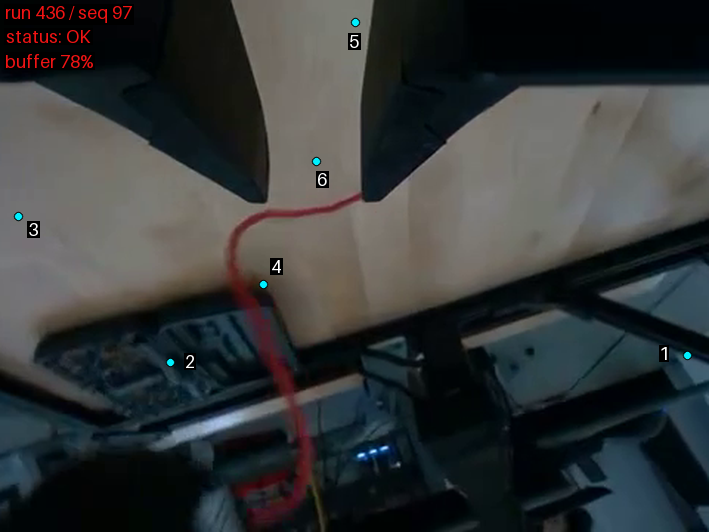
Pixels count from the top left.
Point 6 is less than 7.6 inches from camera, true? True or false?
false
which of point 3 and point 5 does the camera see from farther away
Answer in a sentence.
Point 3 is more distant.
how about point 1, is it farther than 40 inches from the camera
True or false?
false
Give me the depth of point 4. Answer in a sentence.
I'd estimate 15.1 inches.
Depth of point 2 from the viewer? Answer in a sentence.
The depth is 15.8 inches.
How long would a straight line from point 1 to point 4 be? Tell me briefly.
Around 17.0 inches.
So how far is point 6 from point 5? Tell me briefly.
3.4 inches
